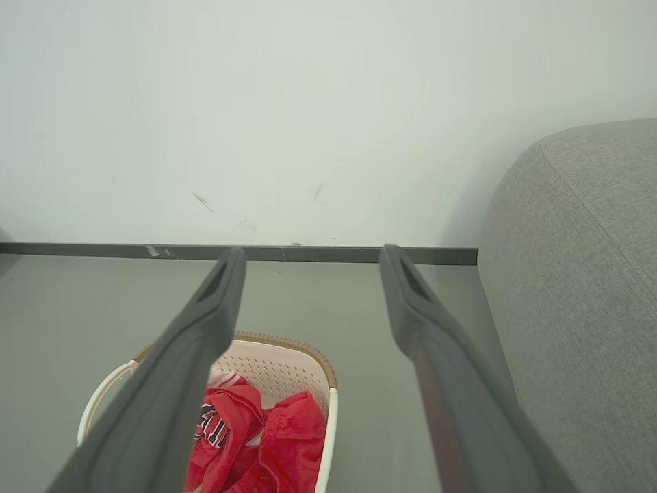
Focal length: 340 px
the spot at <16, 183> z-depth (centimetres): 73.9
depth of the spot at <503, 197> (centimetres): 46.4
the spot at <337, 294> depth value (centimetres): 70.4
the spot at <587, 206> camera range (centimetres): 32.5
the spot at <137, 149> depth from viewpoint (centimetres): 63.4
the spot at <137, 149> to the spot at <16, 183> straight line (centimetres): 39.8
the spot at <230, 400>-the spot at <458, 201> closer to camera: spot at <230, 400>
